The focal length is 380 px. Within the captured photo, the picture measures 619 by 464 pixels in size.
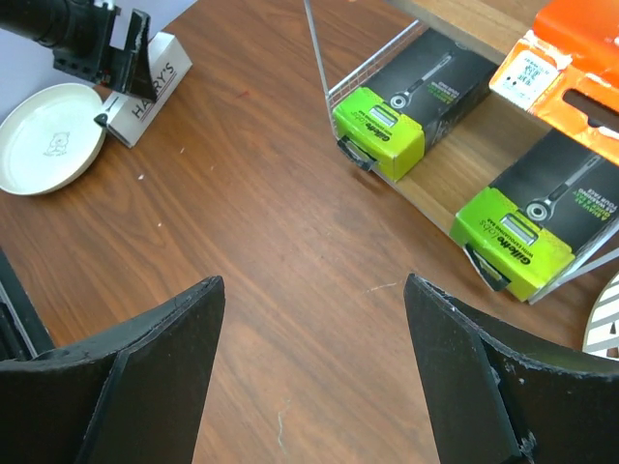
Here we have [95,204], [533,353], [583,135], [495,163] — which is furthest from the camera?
[95,204]

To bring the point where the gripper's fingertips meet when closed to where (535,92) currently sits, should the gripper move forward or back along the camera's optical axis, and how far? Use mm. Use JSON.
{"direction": "forward", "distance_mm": 22}

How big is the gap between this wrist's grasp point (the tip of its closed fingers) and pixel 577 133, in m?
0.132

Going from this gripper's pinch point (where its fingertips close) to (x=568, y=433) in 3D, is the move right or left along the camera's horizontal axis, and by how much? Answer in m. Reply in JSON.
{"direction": "right", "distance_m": 0.040}

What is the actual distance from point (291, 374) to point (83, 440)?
359mm

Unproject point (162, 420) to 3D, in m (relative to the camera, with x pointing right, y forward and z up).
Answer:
(-0.037, 0.090, -0.044)

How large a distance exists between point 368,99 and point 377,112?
2.1 centimetres

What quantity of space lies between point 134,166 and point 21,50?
0.249 meters

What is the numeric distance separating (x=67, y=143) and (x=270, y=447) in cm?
52.4

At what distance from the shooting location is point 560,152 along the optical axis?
36.4cm

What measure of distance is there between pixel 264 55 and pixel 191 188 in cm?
23.8

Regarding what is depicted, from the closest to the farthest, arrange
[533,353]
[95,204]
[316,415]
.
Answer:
[533,353] → [316,415] → [95,204]

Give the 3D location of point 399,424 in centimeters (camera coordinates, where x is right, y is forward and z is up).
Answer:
(8.0, 36.8, -18.2)

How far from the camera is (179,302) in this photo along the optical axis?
11.2 centimetres

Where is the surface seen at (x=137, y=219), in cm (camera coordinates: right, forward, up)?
(-24.4, 51.5, 2.5)

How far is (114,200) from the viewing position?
53.5 centimetres

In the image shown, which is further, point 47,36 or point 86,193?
point 86,193

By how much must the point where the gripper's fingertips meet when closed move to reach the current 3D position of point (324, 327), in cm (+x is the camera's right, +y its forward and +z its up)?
(0.9, 26.6, -7.9)

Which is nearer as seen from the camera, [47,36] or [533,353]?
[533,353]

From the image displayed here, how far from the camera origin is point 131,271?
0.488m

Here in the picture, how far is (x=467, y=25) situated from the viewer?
20.6 centimetres

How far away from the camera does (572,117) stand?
16.4 centimetres

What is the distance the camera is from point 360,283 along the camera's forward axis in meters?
0.425

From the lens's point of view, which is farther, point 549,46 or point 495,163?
point 495,163

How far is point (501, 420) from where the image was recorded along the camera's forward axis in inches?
2.86

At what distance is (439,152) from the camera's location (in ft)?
1.469

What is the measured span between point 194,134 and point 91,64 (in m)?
0.148
